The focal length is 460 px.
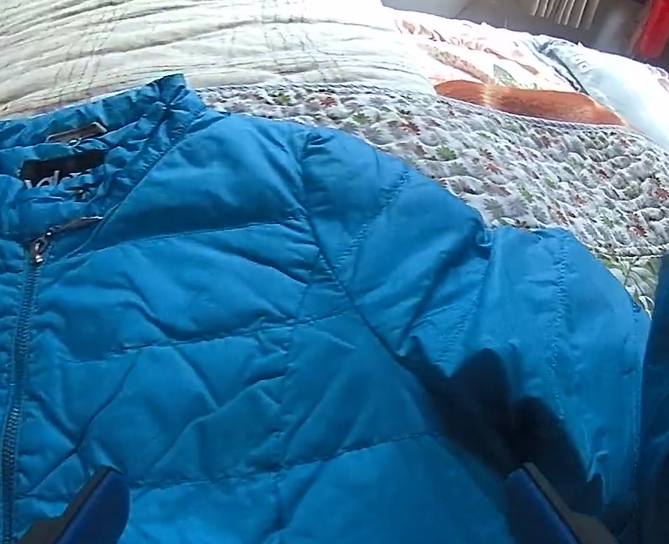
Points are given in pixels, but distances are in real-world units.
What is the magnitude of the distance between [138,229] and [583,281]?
0.784ft

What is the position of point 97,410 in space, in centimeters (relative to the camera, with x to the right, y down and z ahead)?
(-10.3, 5.7, 17.4)

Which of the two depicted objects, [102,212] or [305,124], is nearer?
[102,212]

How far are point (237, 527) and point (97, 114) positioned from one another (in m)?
0.286

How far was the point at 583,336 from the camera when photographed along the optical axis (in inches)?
7.72

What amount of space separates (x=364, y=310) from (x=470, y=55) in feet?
3.357

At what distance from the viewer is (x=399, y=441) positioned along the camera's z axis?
0.174 m

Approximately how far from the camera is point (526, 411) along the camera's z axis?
16.7cm

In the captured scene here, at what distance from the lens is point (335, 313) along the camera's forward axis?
20.8cm

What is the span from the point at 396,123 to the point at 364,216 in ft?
0.377

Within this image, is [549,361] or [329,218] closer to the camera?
[549,361]

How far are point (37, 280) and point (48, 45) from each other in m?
0.366

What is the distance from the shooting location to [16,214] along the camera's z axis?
9.12 inches

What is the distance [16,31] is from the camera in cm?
44.1

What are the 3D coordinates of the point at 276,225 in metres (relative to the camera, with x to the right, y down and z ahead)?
(-0.029, -0.024, 0.235)

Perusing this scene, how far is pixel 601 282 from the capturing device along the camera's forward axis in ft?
0.750

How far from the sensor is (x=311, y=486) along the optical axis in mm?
162

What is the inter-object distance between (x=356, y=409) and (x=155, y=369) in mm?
89

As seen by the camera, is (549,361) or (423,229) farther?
(423,229)

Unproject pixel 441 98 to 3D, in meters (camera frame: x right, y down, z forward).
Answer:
(0.089, -0.148, 0.363)

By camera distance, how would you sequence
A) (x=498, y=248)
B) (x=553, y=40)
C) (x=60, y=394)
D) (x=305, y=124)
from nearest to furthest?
1. (x=60, y=394)
2. (x=498, y=248)
3. (x=305, y=124)
4. (x=553, y=40)

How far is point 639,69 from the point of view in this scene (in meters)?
1.142

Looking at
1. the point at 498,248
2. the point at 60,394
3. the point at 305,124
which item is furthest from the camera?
the point at 305,124
